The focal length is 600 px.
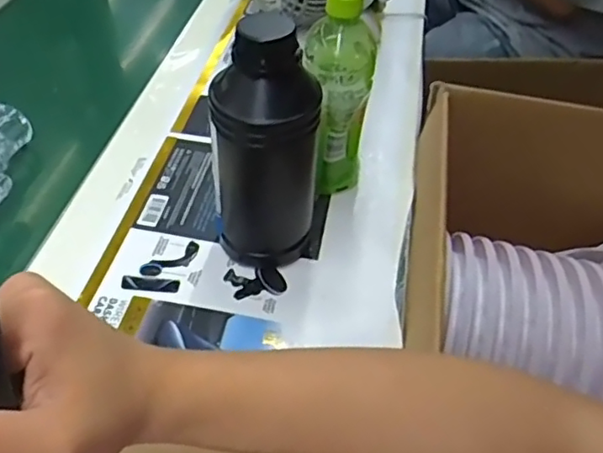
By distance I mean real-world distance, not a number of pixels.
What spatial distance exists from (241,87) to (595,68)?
0.81 meters

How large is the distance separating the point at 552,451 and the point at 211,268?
0.32m

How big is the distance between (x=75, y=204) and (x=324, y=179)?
0.25 m

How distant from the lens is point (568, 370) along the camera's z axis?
0.52 metres

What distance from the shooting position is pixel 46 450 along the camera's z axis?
0.23 m

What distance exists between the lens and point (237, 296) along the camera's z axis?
0.52 m

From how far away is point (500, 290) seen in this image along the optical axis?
0.56 meters

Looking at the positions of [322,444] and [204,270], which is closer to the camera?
[322,444]

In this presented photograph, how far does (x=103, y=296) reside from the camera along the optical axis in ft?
1.69

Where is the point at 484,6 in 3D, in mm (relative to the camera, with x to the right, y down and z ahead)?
(353, -428, 1164)

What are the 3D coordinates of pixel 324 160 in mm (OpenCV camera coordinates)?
(21, -66, 586)

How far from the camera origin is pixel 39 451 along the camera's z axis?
230 mm

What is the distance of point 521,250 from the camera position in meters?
0.59

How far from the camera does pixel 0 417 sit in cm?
22.4

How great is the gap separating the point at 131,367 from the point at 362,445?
0.426ft

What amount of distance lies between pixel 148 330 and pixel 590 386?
368mm

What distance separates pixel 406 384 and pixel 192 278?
256mm

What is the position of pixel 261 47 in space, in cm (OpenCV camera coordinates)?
(-2.9, -12.6, 41.3)

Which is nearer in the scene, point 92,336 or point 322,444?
point 92,336

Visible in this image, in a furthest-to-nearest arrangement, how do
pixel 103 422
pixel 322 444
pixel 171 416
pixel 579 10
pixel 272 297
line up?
pixel 579 10 → pixel 272 297 → pixel 322 444 → pixel 171 416 → pixel 103 422

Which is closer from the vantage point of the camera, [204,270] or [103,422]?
[103,422]

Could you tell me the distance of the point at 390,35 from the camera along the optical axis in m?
0.83

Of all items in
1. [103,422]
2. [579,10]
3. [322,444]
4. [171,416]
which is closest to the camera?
[103,422]
